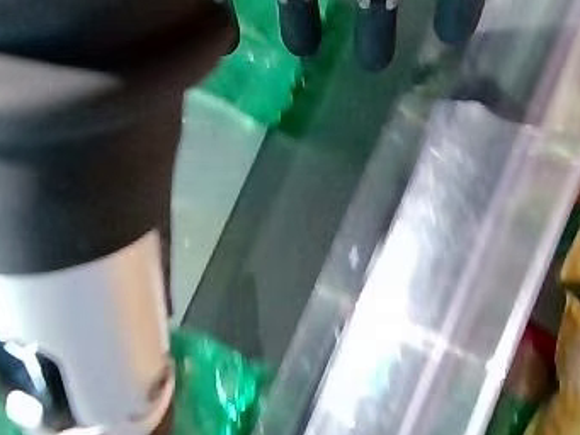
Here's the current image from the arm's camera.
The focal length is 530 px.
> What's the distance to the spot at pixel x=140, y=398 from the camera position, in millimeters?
80 millimeters.
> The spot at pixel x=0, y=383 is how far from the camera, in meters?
0.074 meters.
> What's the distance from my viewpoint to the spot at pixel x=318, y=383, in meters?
0.139 meters.
